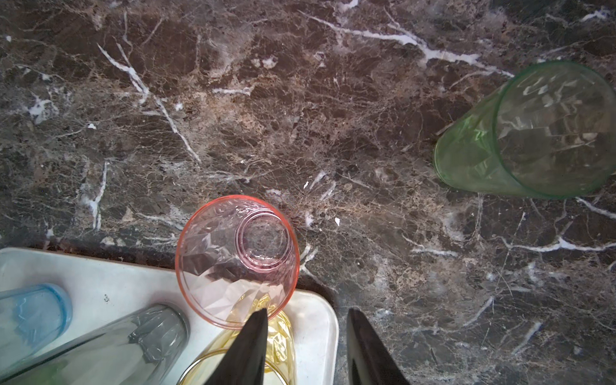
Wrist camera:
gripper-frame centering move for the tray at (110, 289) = 21.4 centimeters left; 10.0 centimeters down
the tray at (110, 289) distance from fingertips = 25.8 centimeters
